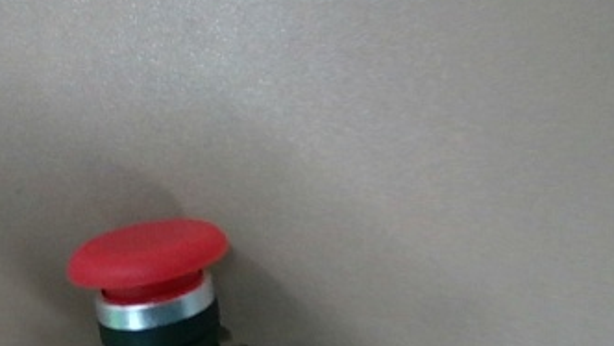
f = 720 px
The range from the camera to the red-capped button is 0.169 m.
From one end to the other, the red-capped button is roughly 0.039 m.
